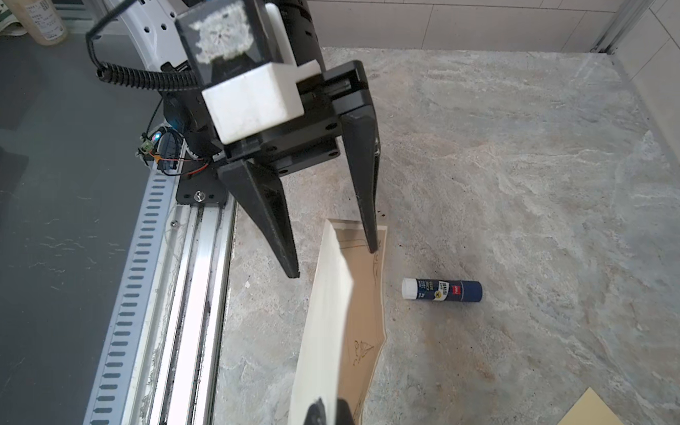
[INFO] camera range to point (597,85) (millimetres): 679
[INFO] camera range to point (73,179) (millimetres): 494
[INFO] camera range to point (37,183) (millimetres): 486
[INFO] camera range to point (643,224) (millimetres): 535
